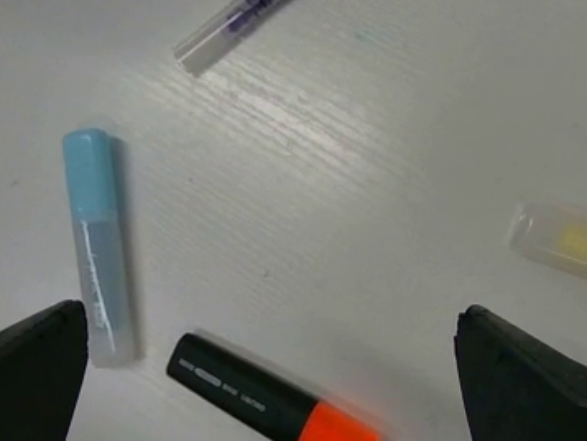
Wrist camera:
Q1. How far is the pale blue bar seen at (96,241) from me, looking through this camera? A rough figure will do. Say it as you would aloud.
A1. Three hundred seventeen millimetres.

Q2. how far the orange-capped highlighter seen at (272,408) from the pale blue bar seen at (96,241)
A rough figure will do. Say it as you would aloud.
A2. One hundred eighteen millimetres.

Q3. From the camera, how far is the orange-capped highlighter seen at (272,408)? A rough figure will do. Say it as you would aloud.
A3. Two hundred ninety-four millimetres.

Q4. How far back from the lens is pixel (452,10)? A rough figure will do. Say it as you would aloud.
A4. Two hundred ninety-two millimetres.

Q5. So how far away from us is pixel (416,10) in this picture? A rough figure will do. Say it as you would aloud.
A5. Two hundred ninety-five millimetres.

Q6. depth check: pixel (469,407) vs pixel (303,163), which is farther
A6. Pixel (303,163).

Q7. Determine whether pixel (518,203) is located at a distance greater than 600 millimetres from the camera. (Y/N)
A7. N.

